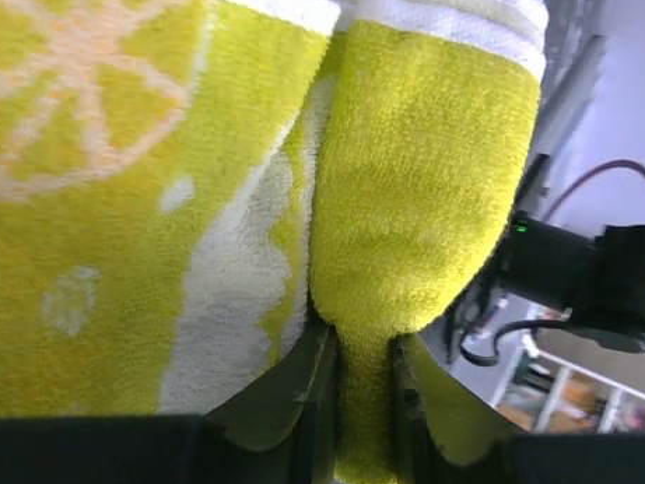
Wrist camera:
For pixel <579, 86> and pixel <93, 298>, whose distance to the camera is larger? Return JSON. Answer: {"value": "pixel <579, 86>"}
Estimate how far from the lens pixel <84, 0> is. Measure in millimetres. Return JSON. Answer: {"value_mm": 86}
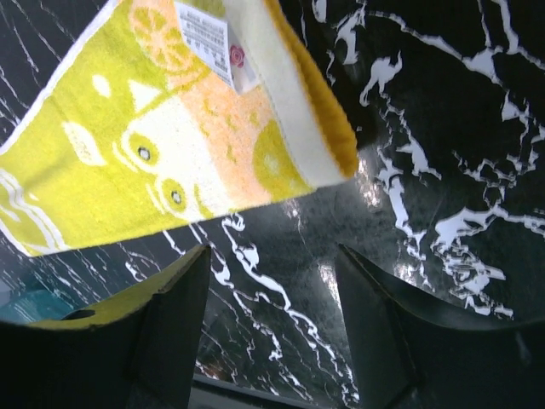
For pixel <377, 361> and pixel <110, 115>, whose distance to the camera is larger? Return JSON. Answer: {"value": "pixel <110, 115>"}
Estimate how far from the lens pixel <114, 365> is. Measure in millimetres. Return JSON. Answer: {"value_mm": 61}
